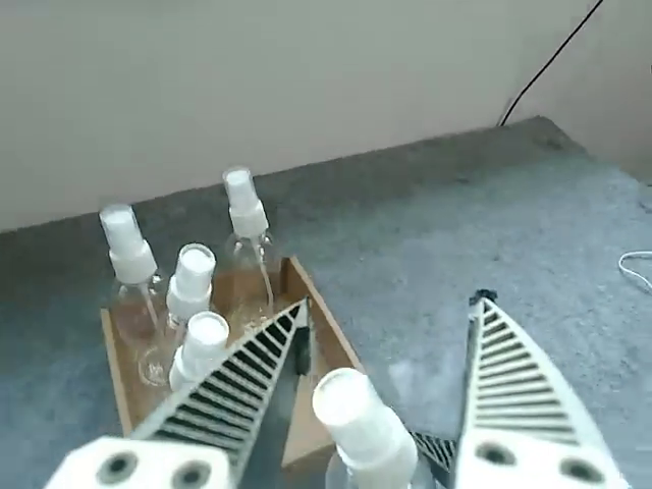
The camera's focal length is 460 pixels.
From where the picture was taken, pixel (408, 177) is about 22.3 in away.
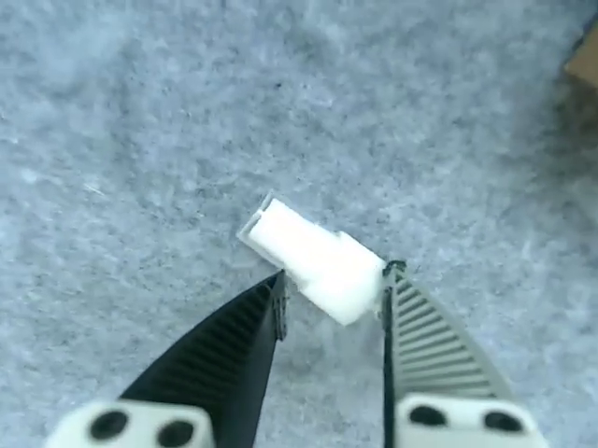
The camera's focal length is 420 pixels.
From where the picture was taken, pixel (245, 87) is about 4.2 in away.
